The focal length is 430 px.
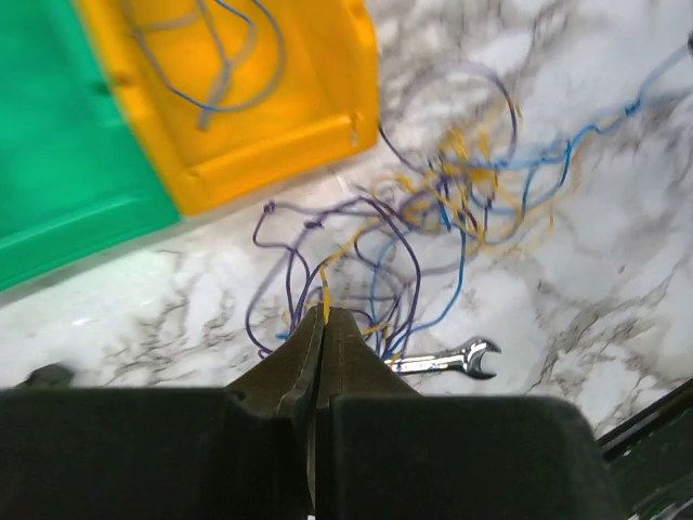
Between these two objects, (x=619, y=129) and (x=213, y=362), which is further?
(x=619, y=129)

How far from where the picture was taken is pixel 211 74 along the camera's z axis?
260 mm

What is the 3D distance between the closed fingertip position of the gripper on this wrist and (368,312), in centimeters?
13.4

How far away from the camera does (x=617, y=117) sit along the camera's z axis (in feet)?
1.064

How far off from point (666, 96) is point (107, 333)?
440mm

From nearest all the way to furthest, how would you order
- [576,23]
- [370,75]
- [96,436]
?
[96,436] → [370,75] → [576,23]

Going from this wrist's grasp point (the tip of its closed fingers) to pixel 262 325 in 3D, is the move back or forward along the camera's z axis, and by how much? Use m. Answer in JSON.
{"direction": "forward", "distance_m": 0.118}

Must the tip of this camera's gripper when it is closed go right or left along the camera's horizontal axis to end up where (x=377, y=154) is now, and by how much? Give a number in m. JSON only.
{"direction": "right", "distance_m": 0.025}

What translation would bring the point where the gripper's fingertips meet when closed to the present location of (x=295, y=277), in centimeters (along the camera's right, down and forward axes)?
(-2.8, -1.1, 12.3)

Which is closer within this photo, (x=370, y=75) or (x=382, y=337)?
(x=370, y=75)

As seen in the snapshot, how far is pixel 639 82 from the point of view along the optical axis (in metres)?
0.329

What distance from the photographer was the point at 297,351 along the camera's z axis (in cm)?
10.1

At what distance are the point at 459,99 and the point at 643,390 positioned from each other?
263 mm

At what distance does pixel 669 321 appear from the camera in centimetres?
33.1

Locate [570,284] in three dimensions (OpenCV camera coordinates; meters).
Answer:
(0.164, 0.014, 0.313)

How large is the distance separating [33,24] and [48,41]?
0.011 m

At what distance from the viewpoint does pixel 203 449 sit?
3.4 cm

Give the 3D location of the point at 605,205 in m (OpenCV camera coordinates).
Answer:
(0.196, -0.046, 0.321)

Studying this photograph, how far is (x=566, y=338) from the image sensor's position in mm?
312

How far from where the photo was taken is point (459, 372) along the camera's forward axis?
11.53 inches

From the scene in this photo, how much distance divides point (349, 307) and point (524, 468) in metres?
0.250

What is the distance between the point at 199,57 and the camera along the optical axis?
0.258 m

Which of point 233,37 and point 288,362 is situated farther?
point 233,37

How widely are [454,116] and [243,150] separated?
0.155 meters

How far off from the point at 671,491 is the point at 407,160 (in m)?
0.329

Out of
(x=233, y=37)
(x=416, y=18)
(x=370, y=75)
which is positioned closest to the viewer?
(x=370, y=75)

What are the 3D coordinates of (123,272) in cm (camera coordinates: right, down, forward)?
(-13.4, 0.4, 25.1)
